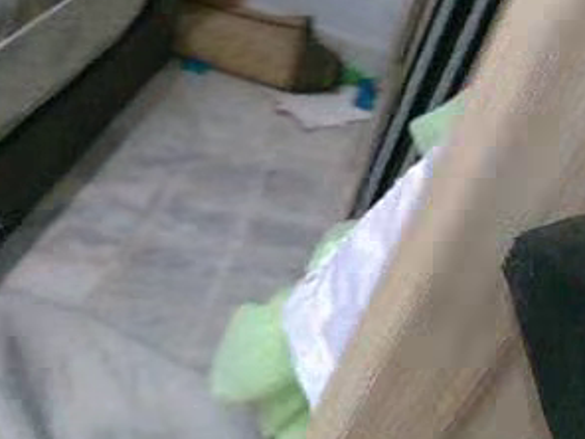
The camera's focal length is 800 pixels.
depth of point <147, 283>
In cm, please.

Looks like 118.9 cm.

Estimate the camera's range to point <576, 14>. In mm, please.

It's roughly 91 mm from the lens.

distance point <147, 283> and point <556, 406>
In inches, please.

44.2 in

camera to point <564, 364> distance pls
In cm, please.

I'd say 9.3 cm.

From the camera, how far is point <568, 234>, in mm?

95 mm, roughly.

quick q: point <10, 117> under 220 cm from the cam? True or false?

True

